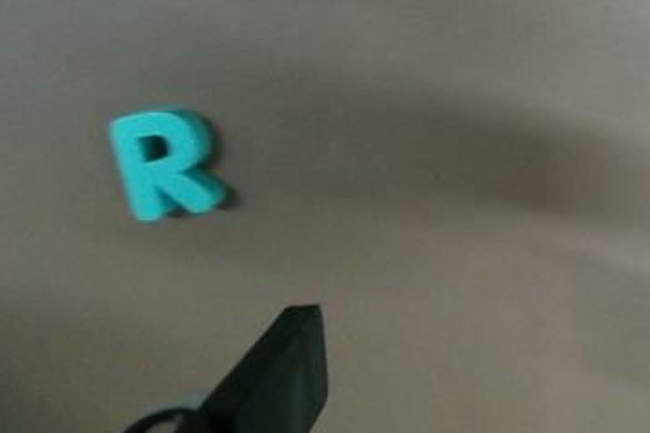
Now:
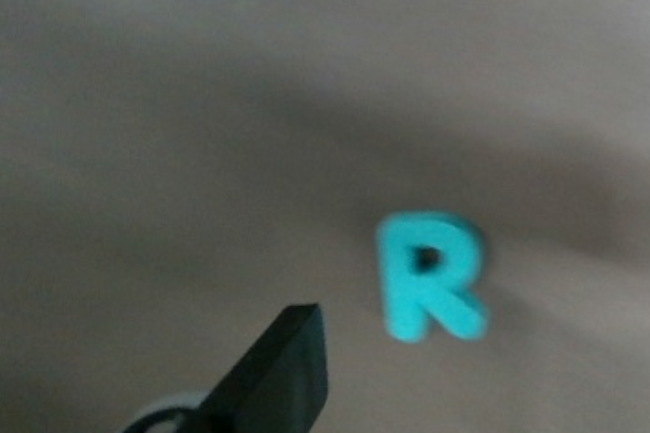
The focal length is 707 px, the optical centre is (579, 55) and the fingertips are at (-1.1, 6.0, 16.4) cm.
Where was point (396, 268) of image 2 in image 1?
[130, 156]
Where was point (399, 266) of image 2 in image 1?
[133, 154]
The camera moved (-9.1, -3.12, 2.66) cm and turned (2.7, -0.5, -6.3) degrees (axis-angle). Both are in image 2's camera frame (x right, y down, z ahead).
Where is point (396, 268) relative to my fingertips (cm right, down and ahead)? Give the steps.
Same point in image 1: (130, 156)
Lens distortion: small
Corrected for the turn = (130, 156) rotated by (-2.7, 0.5, 6.3) degrees = (126, 140)
Shift in x = 126 - 396 = -270 px
Pixels from centre = 126 - 579 = -453 px
Depth = (focal length * move right - pixels from centre * move ahead) / shift = (707 * (-9.1) - (-453) * 2.66) / (-270) = (-6433.7 - (-1204.98)) / (-270) = -5228.72 / (-270) = 19.4 cm
Right of the camera = (x - centre x) * depth / focal length = (396 - 579) * 19.4 / 707 = -5.0 cm
Down from the camera = (y - centre y) * depth / focal length = (268 - 55) * 19.4 / 707 = 5.8 cm
From the fingertips = (right, down, depth) - fingertips = (-5.0, 5.8, 19.4) - (-1.1, 6.0, 16.4) = (-3.9, -0.2, 3.0) cm
If I closed now, would that point be between the fingertips? no
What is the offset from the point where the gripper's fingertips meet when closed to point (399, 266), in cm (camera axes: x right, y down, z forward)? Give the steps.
Same point in image 1: (133, 154)
Lens distortion: small
Corrected for the turn = (133, 154) rotated by (-2.7, 0.5, 6.3) degrees = (129, 138)
Shift in x = 129 - 399 = -270 px
Pixels from centre = 129 - 579 = -450 px
Depth = (focal length * move right - pixels from centre * move ahead) / shift = (707 * (-9.1) - (-450) * 2.66) / (-270) = (-6433.7 - (-1197)) / (-270) = -5236.7 / (-270) = 19.4 cm
Right of the camera = (x - centre x) * depth / focal length = (399 - 579) * 19.4 / 707 = -4.9 cm
Down from the camera = (y - centre y) * depth / focal length = (266 - 55) * 19.4 / 707 = 5.8 cm
From the fingertips = (right, down, depth) - fingertips = (-4.9, 5.8, 19.4) - (-1.1, 6.0, 16.4) = (-3.8, -0.2, 3.0) cm
If I closed now, would that point be between the fingertips? no
